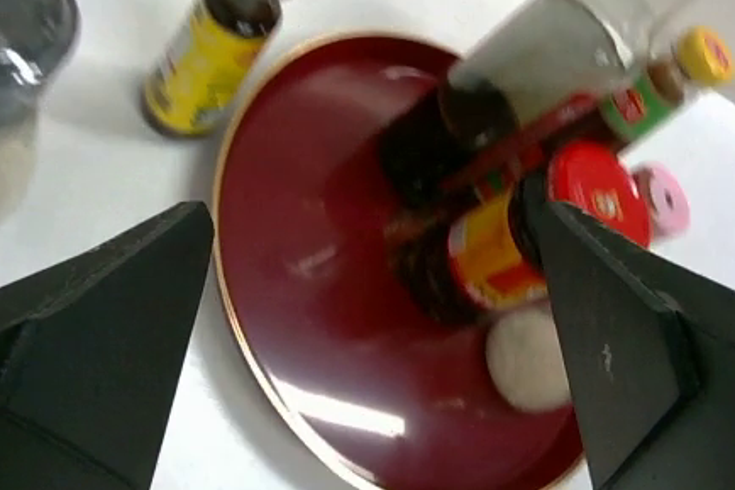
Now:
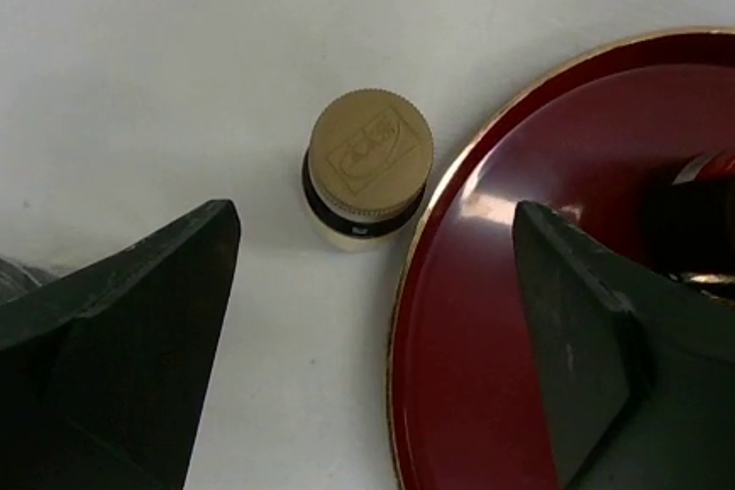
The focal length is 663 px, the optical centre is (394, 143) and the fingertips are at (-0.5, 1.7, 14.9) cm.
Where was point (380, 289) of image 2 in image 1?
[194, 177]
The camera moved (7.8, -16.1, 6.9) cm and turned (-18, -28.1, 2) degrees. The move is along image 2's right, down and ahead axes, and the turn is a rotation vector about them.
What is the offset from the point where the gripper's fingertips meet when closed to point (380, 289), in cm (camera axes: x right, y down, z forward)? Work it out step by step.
Match in image 1: (194, 177)
Lens distortion: small
With the camera's turn undone = (194, 177) rotated by (18, 28.1, -2) degrees = (526, -37)
Parallax in y = -37 - 289 = -326 px
Pixels from centre = -37 - 143 = -180 px
Depth = (focal length * move down - pixels from centre * move ahead) / parallax = (663 * (-16.1) - (-180) * 6.9) / (-326) = (-10674.3 - (-1242)) / (-326) = -9432.3 / (-326) = 28.9 cm
Right of the camera = (x - centre x) * depth / focal length = (380 - 394) * 28.9 / 663 = -0.6 cm
Down from the camera = (y - centre y) * depth / focal length = (289 - 143) * 28.9 / 663 = 6.4 cm
Offset = (right, down, depth) - fingertips = (-0.6, 6.4, 28.9) - (-0.5, 1.7, 14.9) = (-0.1, 4.7, 14.0) cm
Between the fingers? no
